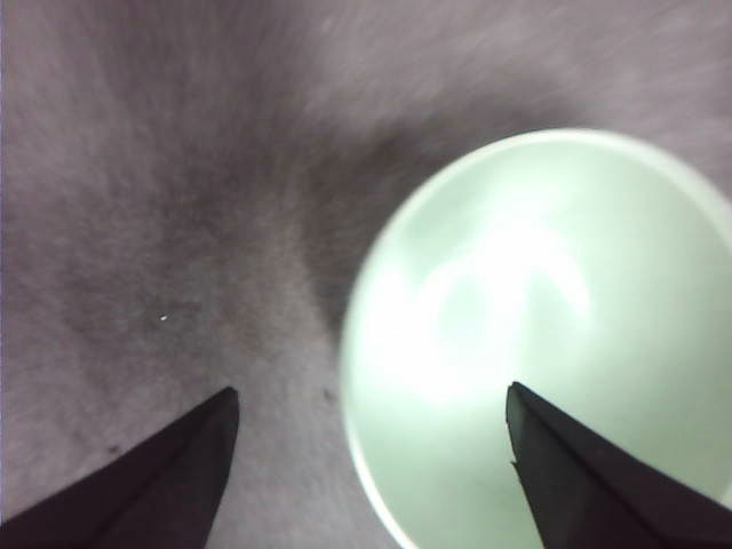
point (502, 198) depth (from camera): 17.2 centimeters
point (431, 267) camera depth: 18.3 centimeters
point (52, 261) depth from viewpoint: 17.4 centimeters
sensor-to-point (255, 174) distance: 18.6 centimeters
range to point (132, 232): 17.9 centimeters
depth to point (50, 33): 17.4 centimeters
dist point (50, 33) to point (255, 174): 8.1 centimeters
